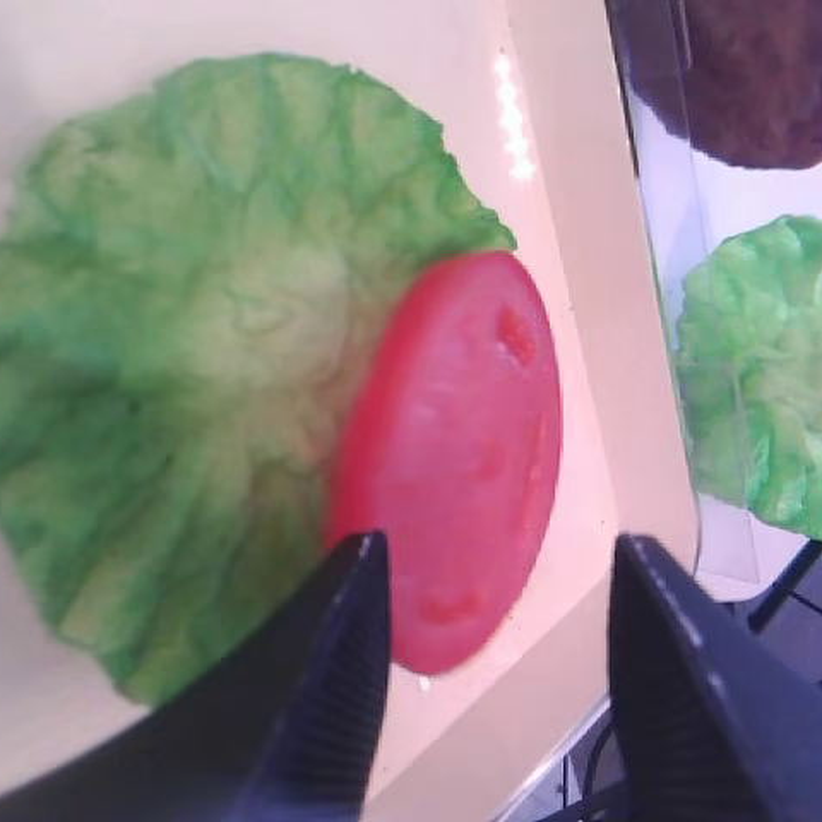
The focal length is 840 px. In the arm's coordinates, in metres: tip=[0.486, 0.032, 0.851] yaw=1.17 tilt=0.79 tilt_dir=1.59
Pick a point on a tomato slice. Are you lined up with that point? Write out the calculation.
Tomato slice: pixel (452, 452)
Spot straight below the gripper: (372, 524)
Error right in the picture ≈ 0.019 m
Error up in the picture ≈ 0.010 m
Picture right, in the arm's axes = (cos(yaw), sin(yaw)) = (cos(1.17), sin(1.17)) = (0.390, 0.921)
Picture up, in the arm's axes = (-sin(yaw), cos(yaw)) = (-0.921, 0.390)
Move = error right × picture right + error up × picture up = 0.019 × (0.390, 0.921) + 0.010 × (-0.921, 0.390) = (-0.002, 0.021) m
Goal = tip + move = (0.486, 0.032) + (-0.002, 0.021) = (0.484, 0.053) m
Length of the move = √((-0.002)² + 0.021²) = 0.021 m
Lined up (within 0.02 m)? 0.021 ≥ 0.02, so no
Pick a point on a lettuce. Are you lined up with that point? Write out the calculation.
Lettuce: pixel (172, 343)
Spot straight below the gripper: (372, 524)
Error right in the picture ≈ -0.025 m
Error up in the picture ≈ 0.032 m
Picture right, in the arm's axes = (cos(yaw), sin(yaw)) = (cos(1.17), sin(1.17)) = (0.390, 0.921)
Picture up, in the arm's axes = (-sin(yaw), cos(yaw)) = (-0.921, 0.390)
Move = error right × picture right + error up × picture up = -0.025 × (0.390, 0.921) + 0.032 × (-0.921, 0.390) = (-0.039, -0.011) m
Goal = tip + move = (0.486, 0.032) + (-0.039, -0.011) = (0.447, 0.021) m
Length of the move = √((-0.039)² + (-0.011)²) = 0.041 m
Lined up (within 0.02 m)? 0.041 ≥ 0.02, so no
